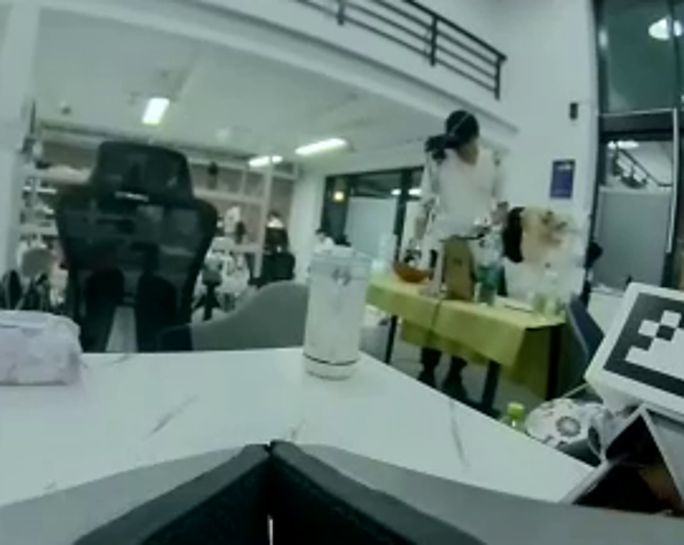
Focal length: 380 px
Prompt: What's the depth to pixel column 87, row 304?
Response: 1.05 m

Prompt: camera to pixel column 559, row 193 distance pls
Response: 4.54 m

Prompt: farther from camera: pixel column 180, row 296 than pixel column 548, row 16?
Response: no

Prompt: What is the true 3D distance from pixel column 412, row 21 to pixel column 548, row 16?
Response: 2.14 m

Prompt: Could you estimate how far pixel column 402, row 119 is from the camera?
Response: 4.46 m

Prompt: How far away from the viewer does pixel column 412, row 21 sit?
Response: 4.02 m

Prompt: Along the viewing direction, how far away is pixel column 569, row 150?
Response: 4.43 m

